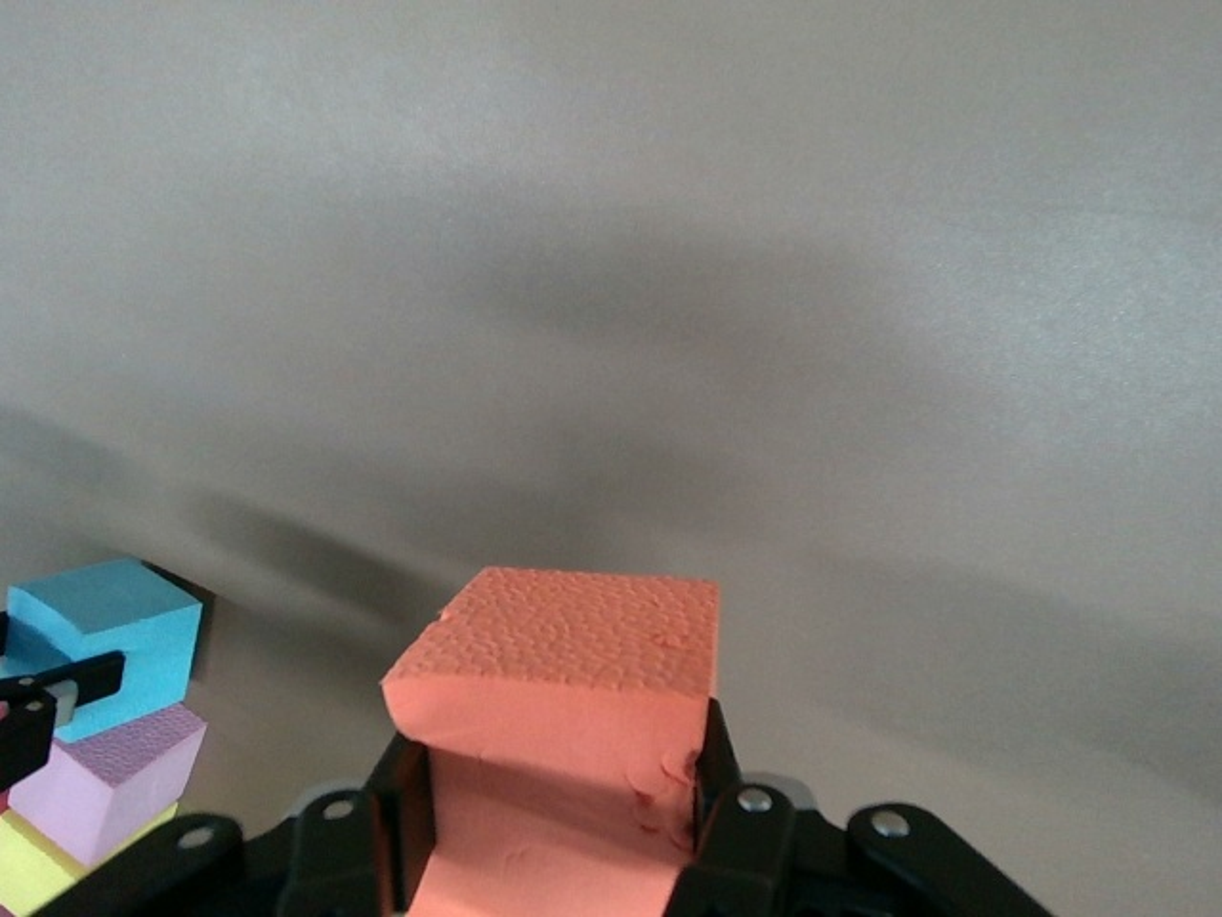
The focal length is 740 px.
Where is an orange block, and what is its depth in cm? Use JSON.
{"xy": [558, 688], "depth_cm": 12.7}
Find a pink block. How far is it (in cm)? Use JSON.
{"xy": [104, 784], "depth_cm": 38.0}
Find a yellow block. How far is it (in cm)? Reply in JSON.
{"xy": [35, 870], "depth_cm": 40.5}
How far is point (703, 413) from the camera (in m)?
0.302
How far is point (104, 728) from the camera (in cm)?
37.5
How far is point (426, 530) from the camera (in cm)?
35.4
